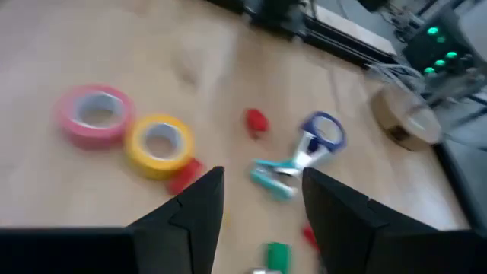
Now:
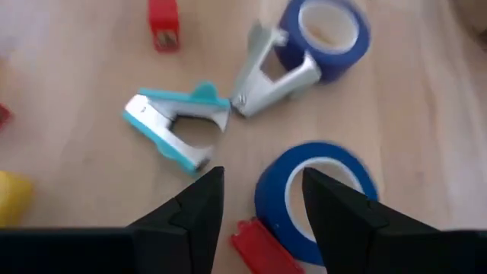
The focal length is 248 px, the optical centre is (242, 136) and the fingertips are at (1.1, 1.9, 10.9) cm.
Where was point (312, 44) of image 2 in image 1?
[324, 139]
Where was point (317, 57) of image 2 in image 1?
[327, 145]
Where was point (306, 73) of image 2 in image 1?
[324, 152]
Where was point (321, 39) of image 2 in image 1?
[325, 136]
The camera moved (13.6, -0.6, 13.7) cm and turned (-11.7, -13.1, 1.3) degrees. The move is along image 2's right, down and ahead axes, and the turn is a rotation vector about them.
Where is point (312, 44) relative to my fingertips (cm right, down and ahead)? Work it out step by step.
In image 1: (324, 139)
Lens distortion: small
Without the rotation = (324, 139) rotated by (11.7, 13.1, -1.3) degrees = (396, 82)
Shift in x = 396 − 312 = 84 px
Pixels from centre = 396 − 242 = 154 px
Depth = (focal length × move right − pixels from centre × move ahead) ÷ shift = (248 × 13.6 − 154 × 13.7) ÷ 84 = (3372.8 − 2109.8) ÷ 84 = 1263 ÷ 84 = 15.0 cm
Right of the camera = (x − centre x) × depth ÷ focal length = (312 − 242) × 15.0 ÷ 248 = 4.2 cm
Down from the camera = (y − centre y) × depth ÷ focal length = (44 − 136) × 15.0 ÷ 248 = -5.6 cm
Offset = (right, down, depth) − fingertips = (4.2, -5.6, 15.0) − (1.1, 1.9, 10.9) = (3.1, -7.5, 4.1) cm
Between the fingers? no
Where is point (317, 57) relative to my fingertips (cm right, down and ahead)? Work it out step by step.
In image 1: (327, 145)
Lens distortion: small
Without the rotation = (327, 145) rotated by (11.7, 13.1, -1.3) degrees = (399, 89)
Shift in x = 399 − 317 = 82 px
Pixels from centre = 399 − 242 = 157 px
Depth = (focal length × move right − pixels from centre × move ahead) ÷ shift = (248 × 13.6 − 157 × 13.7) ÷ 82 = (3372.8 − 2150.9) ÷ 82 = 1221.9 ÷ 82 = 14.9 cm
Right of the camera = (x − centre x) × depth ÷ focal length = (317 − 242) × 14.9 ÷ 248 = 4.5 cm
Down from the camera = (y − centre y) × depth ÷ focal length = (57 − 136) × 14.9 ÷ 248 = -4.7 cm
Offset = (right, down, depth) − fingertips = (4.5, -4.7, 14.9) − (1.1, 1.9, 10.9) = (3.4, -6.6, 4.0) cm
Between the fingers? no
